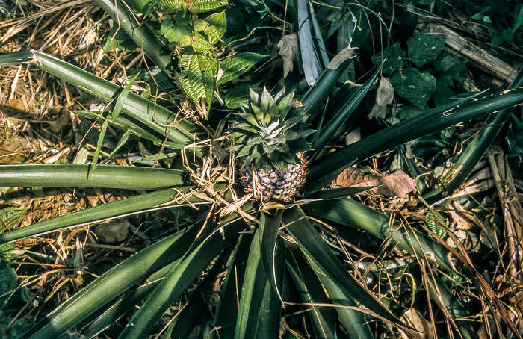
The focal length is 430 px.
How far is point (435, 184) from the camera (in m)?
0.832
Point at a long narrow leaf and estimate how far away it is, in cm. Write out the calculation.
Pixel: (380, 228)
Edge pixels: (305, 204), (450, 257)
Size in pixels = sqrt((450 - 305)^2 + (257 - 204)^2) = 154 px
True size: about 25.5 cm
Depth = focal length * true size / size in pixels = 430 * 25.5 / 154 = 71.2 cm
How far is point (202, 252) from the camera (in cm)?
70.9
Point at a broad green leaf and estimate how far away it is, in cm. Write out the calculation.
Pixel: (329, 261)
Edge pixels: (283, 213), (394, 322)
Size in pixels = sqrt((394 - 283)^2 + (322 - 213)^2) = 156 px
True size: about 22.8 cm
Depth = focal length * true size / size in pixels = 430 * 22.8 / 156 = 62.8 cm
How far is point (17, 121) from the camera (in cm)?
101.8
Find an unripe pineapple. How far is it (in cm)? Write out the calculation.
Pixel: (271, 146)
Edge pixels: (265, 88), (274, 200)
Size in pixels = sqrt((274 - 265)^2 + (200 - 88)^2) = 112 px
True size: about 17.9 cm
Depth = focal length * true size / size in pixels = 430 * 17.9 / 112 = 68.7 cm
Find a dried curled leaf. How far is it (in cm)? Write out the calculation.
Pixel: (380, 182)
Edge pixels: (333, 181), (415, 186)
Size in pixels = sqrt((415 - 333)^2 + (186 - 181)^2) = 82 px
True size: about 15.3 cm
Depth = focal length * true size / size in pixels = 430 * 15.3 / 82 = 80.2 cm
